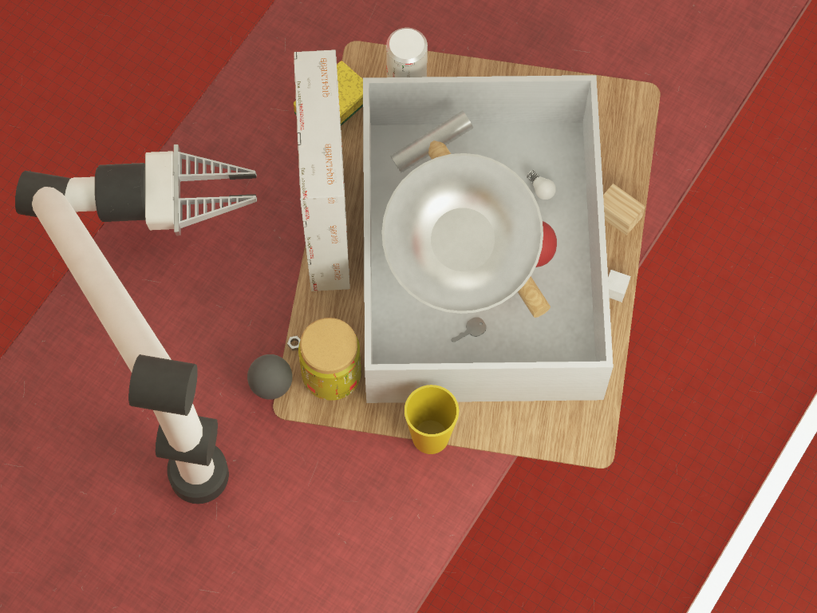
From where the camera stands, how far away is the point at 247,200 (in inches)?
96.29

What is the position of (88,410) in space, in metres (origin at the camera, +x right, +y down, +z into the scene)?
(-0.404, 0.132, 2.428)

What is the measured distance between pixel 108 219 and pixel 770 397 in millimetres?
1293

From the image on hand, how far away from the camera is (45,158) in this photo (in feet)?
11.155

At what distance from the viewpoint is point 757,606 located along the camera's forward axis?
10.174ft

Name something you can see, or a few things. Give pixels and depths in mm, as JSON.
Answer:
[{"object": "box", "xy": [321, 169], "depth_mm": 2240}, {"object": "block", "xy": [621, 209], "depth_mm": 2495}]

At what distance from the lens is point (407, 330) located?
2.464m

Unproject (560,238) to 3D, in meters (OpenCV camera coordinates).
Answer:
(0.199, -0.089, 2.513)

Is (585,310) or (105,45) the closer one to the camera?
(585,310)

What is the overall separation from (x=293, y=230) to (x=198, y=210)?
0.449 feet

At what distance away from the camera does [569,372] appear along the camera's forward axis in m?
2.336

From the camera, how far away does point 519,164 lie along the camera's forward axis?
2.553 m

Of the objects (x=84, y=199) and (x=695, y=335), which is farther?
(x=695, y=335)

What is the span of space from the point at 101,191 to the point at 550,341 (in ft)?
1.973

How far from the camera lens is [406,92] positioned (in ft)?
8.176

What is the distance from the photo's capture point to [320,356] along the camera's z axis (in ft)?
7.674

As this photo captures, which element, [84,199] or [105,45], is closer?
[84,199]

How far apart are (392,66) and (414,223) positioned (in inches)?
8.87
